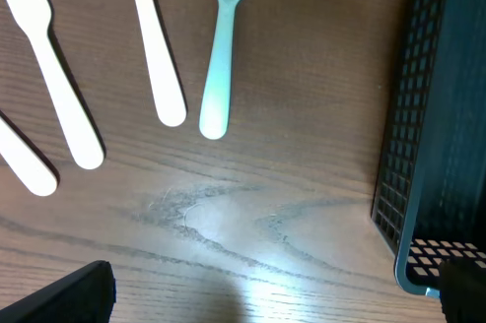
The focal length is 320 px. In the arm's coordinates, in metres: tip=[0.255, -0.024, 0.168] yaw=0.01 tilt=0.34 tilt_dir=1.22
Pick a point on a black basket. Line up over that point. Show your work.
Black basket: pixel (461, 131)
Where the gripper would land: (258, 171)
Offset right in the image ≈ 0.181 m
Offset up in the image ≈ 0.036 m
Image right, in the arm's axes = (cos(yaw), sin(yaw)) = (cos(0.01), sin(0.01)) = (1.000, 0.010)
Image up, in the arm's axes = (-sin(yaw), cos(yaw)) = (-0.010, 1.000)
Move = offset right × image right + offset up × image up = 0.181 × (1.000, 0.010) + 0.036 × (-0.010, 1.000) = (0.181, 0.038) m
Goal = tip + move = (0.255, -0.024) + (0.181, 0.038) = (0.436, 0.014) m
Distance to move = √(0.181² + 0.038²) = 0.185 m
Lined up before the move (within 0.02 m)? 0.185 ≥ 0.02, so no
